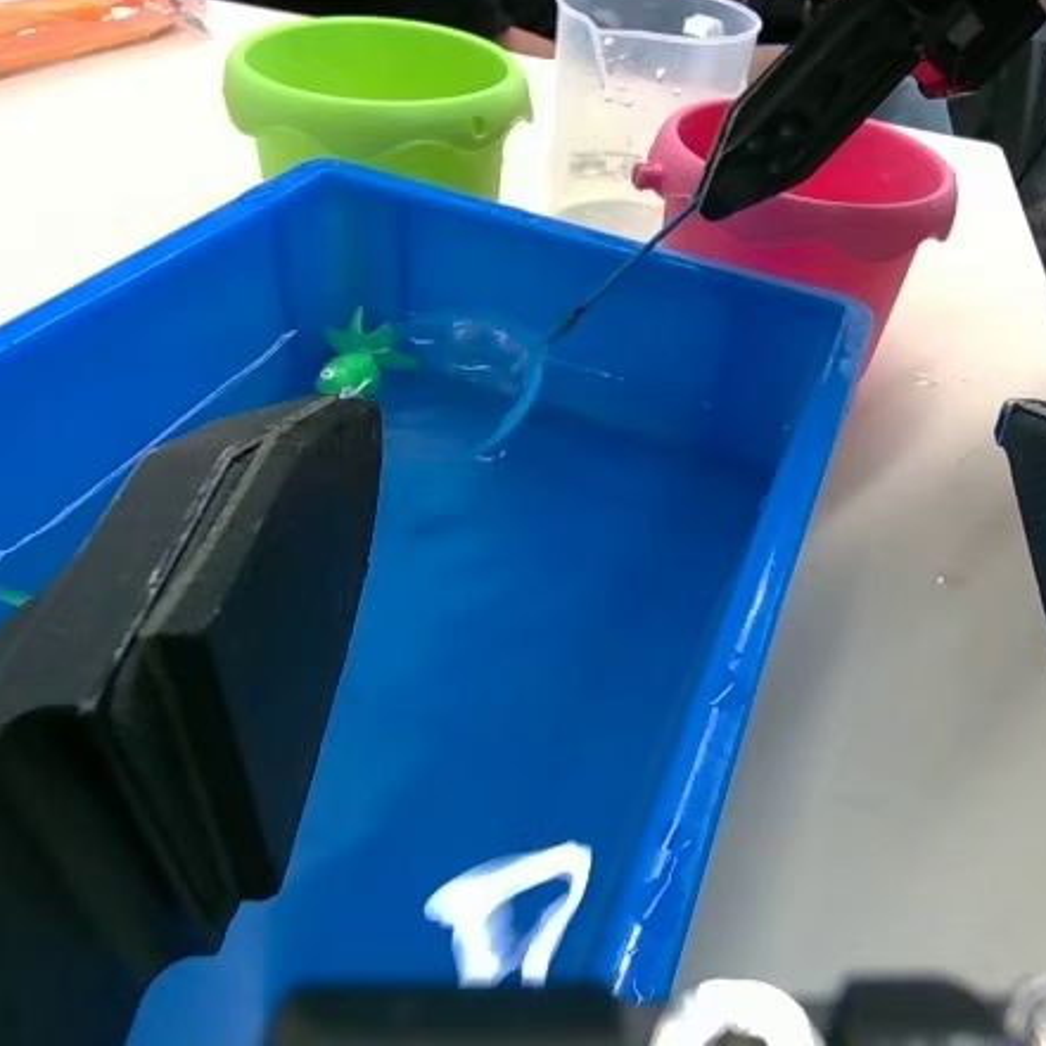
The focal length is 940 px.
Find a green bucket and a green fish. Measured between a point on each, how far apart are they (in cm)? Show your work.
Green bucket: at (383, 79), depth ≈ 44.3 cm
Green fish: at (366, 352), depth ≈ 33.4 cm
Difference across the image ≈ 14.6 cm
Depth difference = 44.3 − 33.4 = 10.9 cm
Distance = √(difference across the image² + depth difference²) = √(14.6² + 10.9²) = 18.2 cm
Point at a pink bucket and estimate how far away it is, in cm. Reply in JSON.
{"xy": [845, 233], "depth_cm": 31.8}
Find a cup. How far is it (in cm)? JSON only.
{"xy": [646, 48], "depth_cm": 39.6}
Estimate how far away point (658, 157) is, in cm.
32.2
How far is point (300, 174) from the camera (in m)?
0.306
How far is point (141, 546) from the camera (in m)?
0.062
